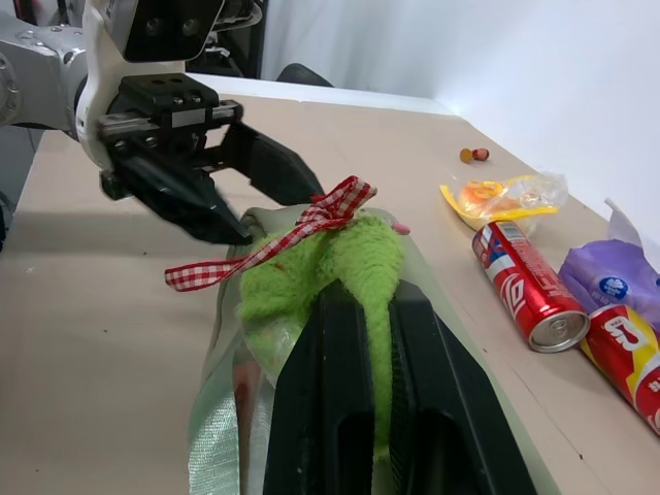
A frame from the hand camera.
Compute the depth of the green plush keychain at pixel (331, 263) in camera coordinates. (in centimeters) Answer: About 9.4 cm
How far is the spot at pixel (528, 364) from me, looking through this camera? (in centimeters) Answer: About 35.0 cm
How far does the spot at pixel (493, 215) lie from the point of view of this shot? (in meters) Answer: About 0.446 m
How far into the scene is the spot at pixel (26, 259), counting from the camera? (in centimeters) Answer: About 32.0 cm
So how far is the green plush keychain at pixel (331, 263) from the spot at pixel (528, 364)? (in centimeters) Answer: About 32.4 cm
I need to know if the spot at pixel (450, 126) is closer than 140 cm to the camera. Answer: Yes
